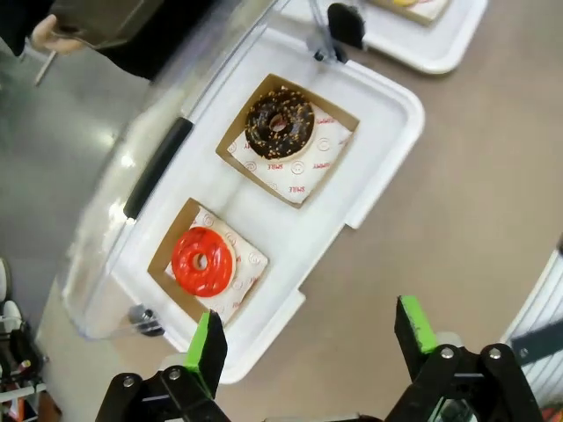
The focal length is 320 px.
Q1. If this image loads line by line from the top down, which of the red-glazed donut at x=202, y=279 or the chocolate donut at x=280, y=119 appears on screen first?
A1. The chocolate donut

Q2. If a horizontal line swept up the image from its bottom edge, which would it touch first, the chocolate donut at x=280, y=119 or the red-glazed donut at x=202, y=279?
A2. The red-glazed donut

